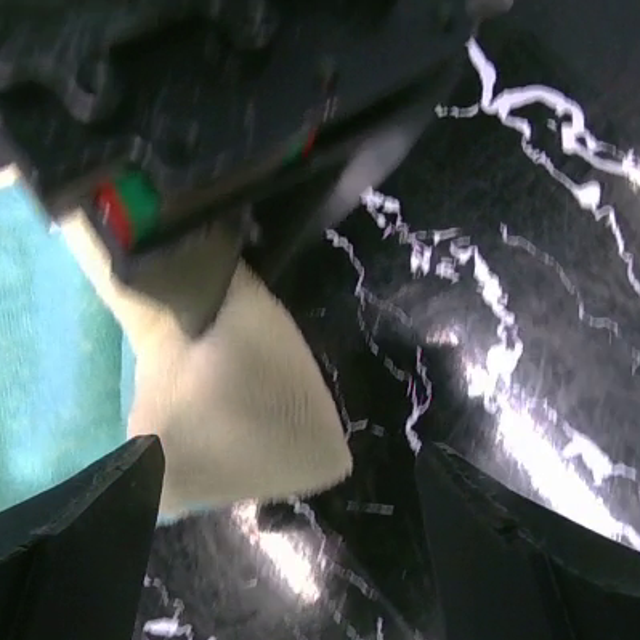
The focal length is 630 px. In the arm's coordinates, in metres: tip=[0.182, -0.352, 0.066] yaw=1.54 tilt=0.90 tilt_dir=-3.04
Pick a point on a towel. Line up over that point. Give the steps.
Towel: pixel (32, 360)
Where the gripper would land: (293, 459)
Gap right in the picture ≈ -0.093 m
Gap up in the picture ≈ 0.027 m
Picture right, in the arm's axes = (cos(yaw), sin(yaw)) = (cos(1.54), sin(1.54)) = (0.031, 1.000)
Picture up, in the arm's axes = (-sin(yaw), cos(yaw)) = (-1.000, 0.031)
Move = gap right × picture right + gap up × picture up = -0.093 × (0.031, 1.000) + 0.027 × (-1.000, 0.031) = (-0.030, -0.092) m
Target = tip + move = (0.182, -0.352) + (-0.030, -0.092) = (0.152, -0.444) m
Length of the move = √((-0.030)² + (-0.092)²) = 0.097 m
Lined up to begin with (within 0.02 m)? 0.097 ≥ 0.02, so no
